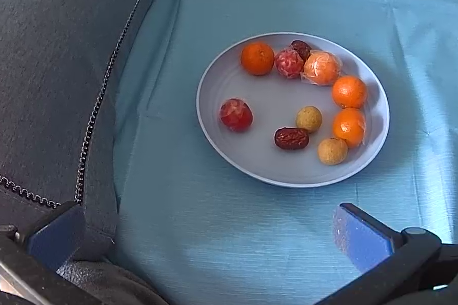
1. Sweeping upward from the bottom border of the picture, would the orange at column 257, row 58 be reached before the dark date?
no
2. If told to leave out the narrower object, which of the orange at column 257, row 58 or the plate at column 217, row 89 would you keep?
the plate
